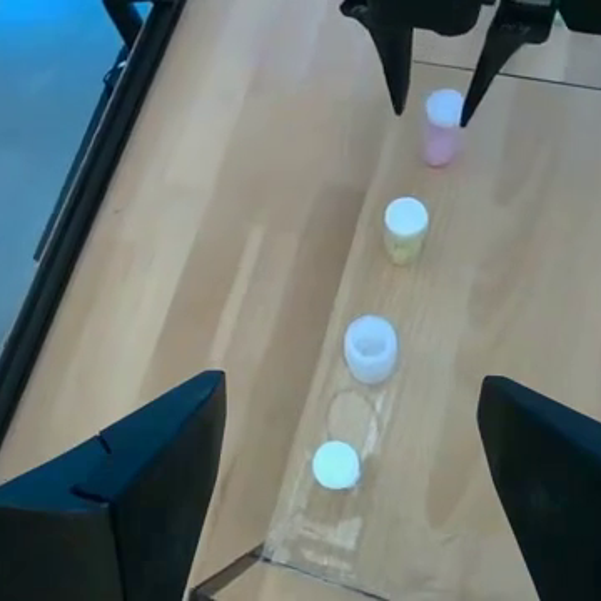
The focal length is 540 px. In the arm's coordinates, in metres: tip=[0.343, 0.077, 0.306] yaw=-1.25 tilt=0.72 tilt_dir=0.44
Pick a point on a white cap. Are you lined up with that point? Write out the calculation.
White cap: pixel (336, 461)
Where the gripper would land if it went straight down: (366, 476)
Gap right in the picture ≈ -0.017 m
Gap up in the picture ≈ 0.005 m
Picture right, in the arm's axes = (cos(yaw), sin(yaw)) = (cos(-1.25), sin(-1.25)) = (0.315, -0.949)
Picture up, in the arm's axes = (-sin(yaw), cos(yaw)) = (0.949, 0.315)
Move = gap right × picture right + gap up × picture up = -0.017 × (0.315, -0.949) + 0.005 × (0.949, 0.315) = (-0.001, 0.018) m
Target = tip + move = (0.343, 0.077) + (-0.001, 0.018) = (0.342, 0.095) m
Length of the move = √((-0.001)² + 0.018²) = 0.018 m
Lined up (within 0.02 m)? 0.018 < 0.02, so yes
